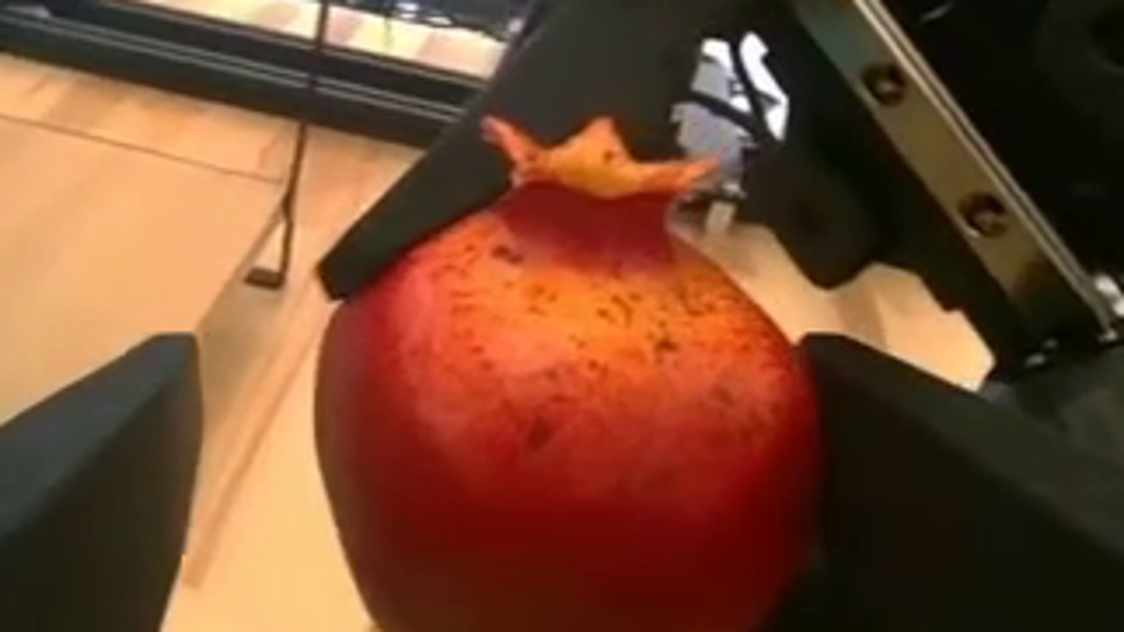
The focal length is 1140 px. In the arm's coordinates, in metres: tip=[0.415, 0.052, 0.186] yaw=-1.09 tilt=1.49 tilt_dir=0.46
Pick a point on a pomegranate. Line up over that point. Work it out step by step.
Pomegranate: pixel (563, 445)
Going straight down, the gripper lands at: (517, 387)
Offset right in the image ≈ 0.001 m
Offset up in the image ≈ -0.021 m
Image right, in the arm's axes = (cos(yaw), sin(yaw)) = (cos(-1.09), sin(-1.09)) = (0.462, -0.887)
Image up, in the arm's axes = (-sin(yaw), cos(yaw)) = (0.887, 0.462)
Move = offset right × image right + offset up × image up = 0.001 × (0.462, -0.887) + (-0.021) × (0.887, 0.462) = (-0.018, -0.011) m
Target = tip + move = (0.415, 0.052) + (-0.018, -0.011) = (0.397, 0.041) m
Distance to move = √((-0.018)² + (-0.011)²) = 0.021 m
Lined up to begin with (within 0.02 m)? 0.021 ≥ 0.02, so no
